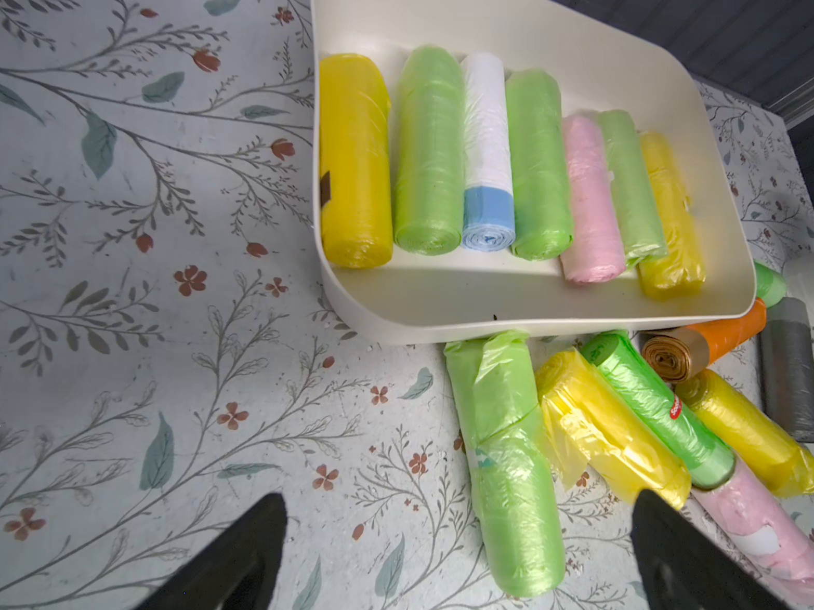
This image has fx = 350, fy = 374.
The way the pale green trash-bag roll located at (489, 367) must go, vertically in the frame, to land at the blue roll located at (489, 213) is up.
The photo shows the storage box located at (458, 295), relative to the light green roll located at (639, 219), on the left.
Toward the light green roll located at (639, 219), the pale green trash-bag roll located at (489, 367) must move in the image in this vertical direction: up.
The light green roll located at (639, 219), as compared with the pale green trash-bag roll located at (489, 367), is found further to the right in the image.
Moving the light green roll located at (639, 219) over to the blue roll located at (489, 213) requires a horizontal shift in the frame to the left.
